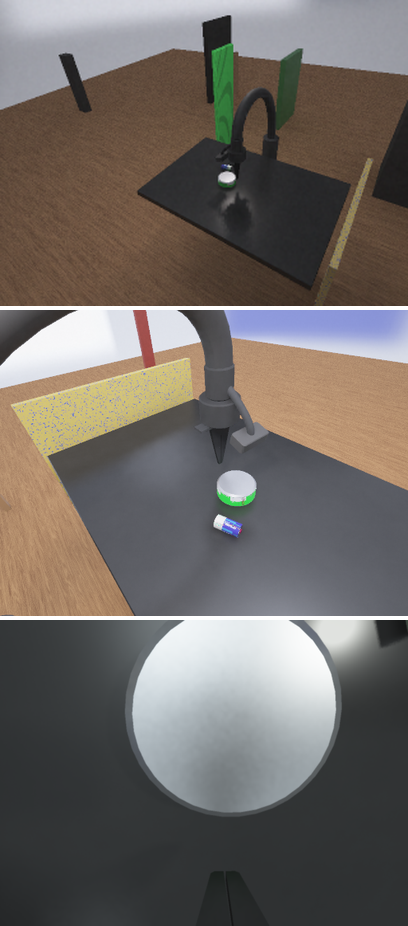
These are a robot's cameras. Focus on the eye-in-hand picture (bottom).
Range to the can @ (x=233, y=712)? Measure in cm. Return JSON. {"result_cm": 10.1}
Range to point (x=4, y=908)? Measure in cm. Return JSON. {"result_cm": 17.6}
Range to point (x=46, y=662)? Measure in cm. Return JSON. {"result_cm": 13.0}
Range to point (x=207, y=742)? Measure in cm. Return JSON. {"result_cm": 10.5}
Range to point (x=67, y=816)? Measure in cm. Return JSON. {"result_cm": 15.5}
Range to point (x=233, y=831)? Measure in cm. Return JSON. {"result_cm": 15.6}
